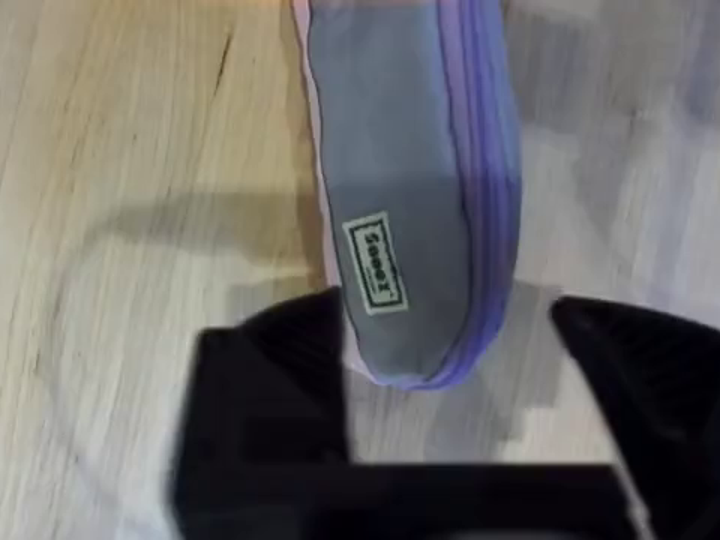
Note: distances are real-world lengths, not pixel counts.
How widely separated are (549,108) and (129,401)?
0.853ft

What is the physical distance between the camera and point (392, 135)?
20.1 centimetres

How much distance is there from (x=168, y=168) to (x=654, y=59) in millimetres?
258

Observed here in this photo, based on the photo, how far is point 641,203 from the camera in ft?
0.97

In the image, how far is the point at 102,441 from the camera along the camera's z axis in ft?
0.86

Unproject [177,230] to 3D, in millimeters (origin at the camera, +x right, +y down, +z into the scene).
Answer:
(-91, -20, 268)

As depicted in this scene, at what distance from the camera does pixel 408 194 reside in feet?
0.66

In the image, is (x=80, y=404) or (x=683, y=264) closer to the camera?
(x=80, y=404)

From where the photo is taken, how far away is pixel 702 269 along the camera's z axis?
298mm

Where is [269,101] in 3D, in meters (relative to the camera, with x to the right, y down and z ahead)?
(-0.046, -0.085, 0.274)

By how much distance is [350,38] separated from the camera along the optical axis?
0.701 ft

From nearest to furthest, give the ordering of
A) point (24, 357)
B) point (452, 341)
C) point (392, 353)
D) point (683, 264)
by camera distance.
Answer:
1. point (452, 341)
2. point (392, 353)
3. point (24, 357)
4. point (683, 264)

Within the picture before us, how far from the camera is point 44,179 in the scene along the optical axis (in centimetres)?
26.1

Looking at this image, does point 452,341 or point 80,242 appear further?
point 80,242

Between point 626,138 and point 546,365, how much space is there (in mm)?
125

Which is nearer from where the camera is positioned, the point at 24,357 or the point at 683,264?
the point at 24,357

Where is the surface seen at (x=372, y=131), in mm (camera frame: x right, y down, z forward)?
(5, -53, 209)

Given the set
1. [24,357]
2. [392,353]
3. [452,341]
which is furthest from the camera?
[24,357]

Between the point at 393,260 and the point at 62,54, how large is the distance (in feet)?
0.65

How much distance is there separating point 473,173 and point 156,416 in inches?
7.45

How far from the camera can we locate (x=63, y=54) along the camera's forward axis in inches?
10.38

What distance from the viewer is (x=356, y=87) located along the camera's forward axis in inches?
8.40

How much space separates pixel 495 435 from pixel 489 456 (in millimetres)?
11
